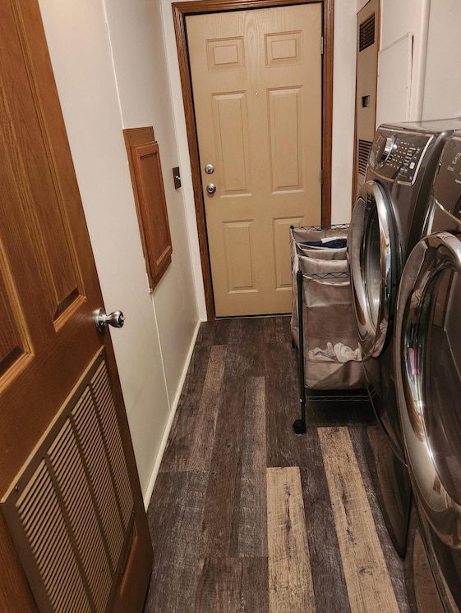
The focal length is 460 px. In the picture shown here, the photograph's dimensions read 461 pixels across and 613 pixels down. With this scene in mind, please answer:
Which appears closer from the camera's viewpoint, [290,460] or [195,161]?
[290,460]

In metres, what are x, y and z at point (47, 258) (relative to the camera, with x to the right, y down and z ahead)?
(-0.36, -0.09, 0.91)

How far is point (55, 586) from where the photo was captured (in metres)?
0.82

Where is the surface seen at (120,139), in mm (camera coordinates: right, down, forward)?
(-407, -615, 1717)

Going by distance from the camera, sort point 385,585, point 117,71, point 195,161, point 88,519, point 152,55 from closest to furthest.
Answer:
1. point 88,519
2. point 385,585
3. point 117,71
4. point 152,55
5. point 195,161

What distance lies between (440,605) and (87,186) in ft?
4.46

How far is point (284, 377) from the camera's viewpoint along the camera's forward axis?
251 cm

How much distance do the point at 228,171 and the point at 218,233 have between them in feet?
1.32

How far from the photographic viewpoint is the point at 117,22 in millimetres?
1773

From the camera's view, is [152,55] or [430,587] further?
[152,55]

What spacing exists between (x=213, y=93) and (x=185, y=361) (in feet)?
5.29

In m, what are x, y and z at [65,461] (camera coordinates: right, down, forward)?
(-0.32, 0.31, 0.90)

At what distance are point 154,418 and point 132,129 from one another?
1195 millimetres

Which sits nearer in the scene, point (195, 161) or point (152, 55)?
point (152, 55)

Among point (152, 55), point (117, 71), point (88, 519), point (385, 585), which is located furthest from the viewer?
point (152, 55)

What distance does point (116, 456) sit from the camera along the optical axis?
1.21m

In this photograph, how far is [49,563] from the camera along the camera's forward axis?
2.65 ft

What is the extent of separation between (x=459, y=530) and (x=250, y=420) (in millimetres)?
1526

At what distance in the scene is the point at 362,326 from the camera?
1508 millimetres

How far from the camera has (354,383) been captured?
195 centimetres

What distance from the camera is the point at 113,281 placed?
154cm

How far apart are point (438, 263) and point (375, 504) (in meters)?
1.15

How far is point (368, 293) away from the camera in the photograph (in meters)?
1.55
